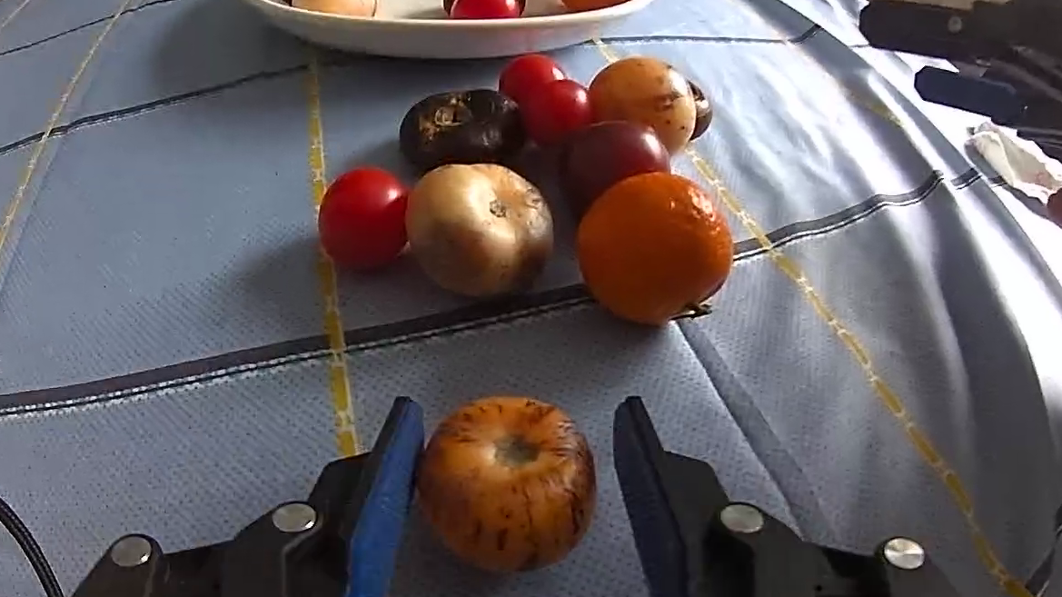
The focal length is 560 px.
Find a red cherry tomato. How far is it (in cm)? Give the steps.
Location: (362, 212)
Endpoints: (360, 269), (364, 168)
Apparent size = sqrt((364 - 360)^2 + (269 - 168)^2) = 101 px
Actual size: about 3.1 cm
Distance from the camera = focal length * actual size / apparent size = 560 * 3.1 / 101 = 17.2 cm
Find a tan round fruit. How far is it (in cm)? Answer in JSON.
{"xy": [650, 93], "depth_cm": 19.2}
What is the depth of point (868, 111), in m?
0.29
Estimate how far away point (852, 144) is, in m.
0.26
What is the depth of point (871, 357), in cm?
16.4
